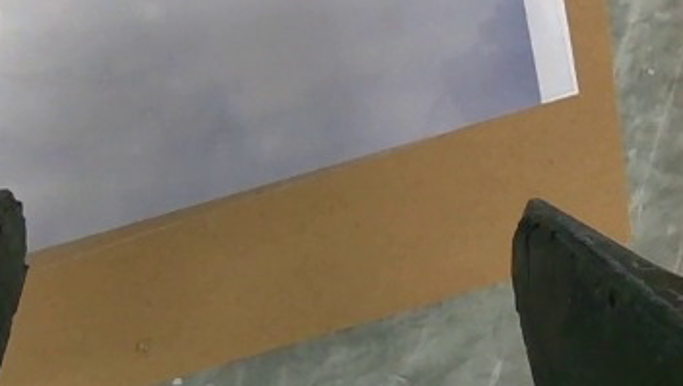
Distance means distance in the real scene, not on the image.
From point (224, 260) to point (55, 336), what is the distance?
0.183 feet

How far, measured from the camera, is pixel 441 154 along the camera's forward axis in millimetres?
294

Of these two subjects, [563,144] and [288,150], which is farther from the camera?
[563,144]

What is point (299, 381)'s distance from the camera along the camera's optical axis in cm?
29.2

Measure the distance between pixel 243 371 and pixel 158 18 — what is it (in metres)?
0.12

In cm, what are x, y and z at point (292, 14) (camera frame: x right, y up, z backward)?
(-1.6, 5.8, -26.5)

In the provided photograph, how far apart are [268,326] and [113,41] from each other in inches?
4.14

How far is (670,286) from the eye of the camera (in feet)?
0.35

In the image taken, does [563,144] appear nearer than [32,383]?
No

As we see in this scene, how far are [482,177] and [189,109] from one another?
10.9cm

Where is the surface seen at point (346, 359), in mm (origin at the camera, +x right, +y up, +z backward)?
(1, -57, -298)

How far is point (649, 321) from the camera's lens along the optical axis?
95 millimetres

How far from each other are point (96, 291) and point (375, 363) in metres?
0.10

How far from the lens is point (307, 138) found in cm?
27.4

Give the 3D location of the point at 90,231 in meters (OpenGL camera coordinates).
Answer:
(-0.076, -0.011, -0.252)

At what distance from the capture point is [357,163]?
0.28 m

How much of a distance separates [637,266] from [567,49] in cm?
20.9

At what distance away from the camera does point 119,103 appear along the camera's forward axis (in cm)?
24.9

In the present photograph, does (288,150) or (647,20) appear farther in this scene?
(647,20)

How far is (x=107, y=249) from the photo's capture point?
255 millimetres

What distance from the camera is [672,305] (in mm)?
98
